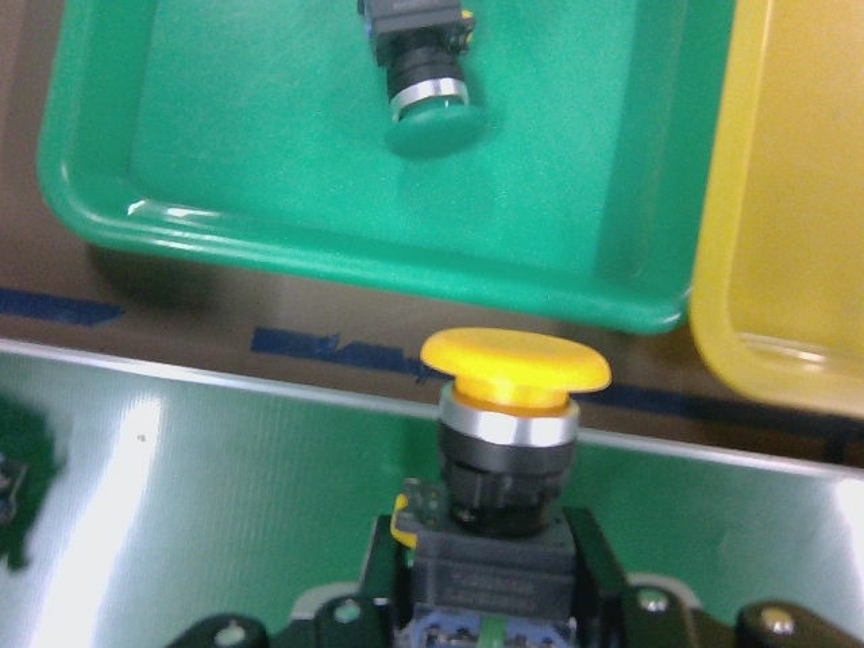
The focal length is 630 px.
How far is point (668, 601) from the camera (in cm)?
11.1
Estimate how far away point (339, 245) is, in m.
0.234
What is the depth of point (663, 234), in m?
0.252
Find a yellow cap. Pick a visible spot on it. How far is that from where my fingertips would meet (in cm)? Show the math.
Where the fingertips would meet: at (481, 550), depth ≈ 16.0 cm
Yellow cap: at (505, 370), depth ≈ 13.1 cm
Forward = object depth − fingertip depth = 13.1 − 16.0 = -2.9 cm
Right of the fingertips ≈ 0.3 cm
Down from the fingertips ≈ -4.8 cm
Total distance = √(forward² + right² + down²) = √((-2.9)² + 0.3² + (-4.8)²) = 5.6 cm
